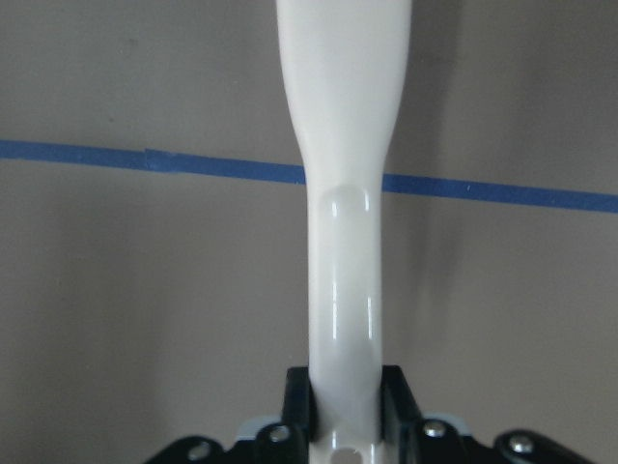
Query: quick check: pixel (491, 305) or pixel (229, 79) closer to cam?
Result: Pixel (229, 79)
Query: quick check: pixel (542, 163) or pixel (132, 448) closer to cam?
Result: Pixel (542, 163)
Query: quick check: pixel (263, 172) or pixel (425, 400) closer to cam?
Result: Pixel (263, 172)
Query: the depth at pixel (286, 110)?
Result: Approx. 8.9 in
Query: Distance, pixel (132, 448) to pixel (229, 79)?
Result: Approx. 9.5 in
